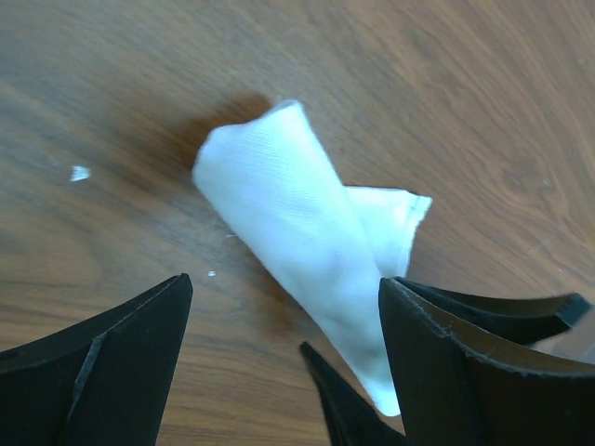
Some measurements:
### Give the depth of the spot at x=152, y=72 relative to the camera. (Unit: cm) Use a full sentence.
The spot at x=152, y=72 sits 16.6cm from the camera.

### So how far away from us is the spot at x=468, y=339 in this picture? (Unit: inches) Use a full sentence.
The z-distance from the camera to the spot at x=468, y=339 is 3.3in.

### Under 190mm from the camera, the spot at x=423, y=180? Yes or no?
No.

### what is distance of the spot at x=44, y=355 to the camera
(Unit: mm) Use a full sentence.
Looking through the camera, the spot at x=44, y=355 is about 71mm away.

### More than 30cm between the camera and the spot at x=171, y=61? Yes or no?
No.

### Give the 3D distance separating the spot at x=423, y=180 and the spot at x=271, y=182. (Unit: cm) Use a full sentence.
A string stretched from the spot at x=423, y=180 to the spot at x=271, y=182 would measure 13.3cm.

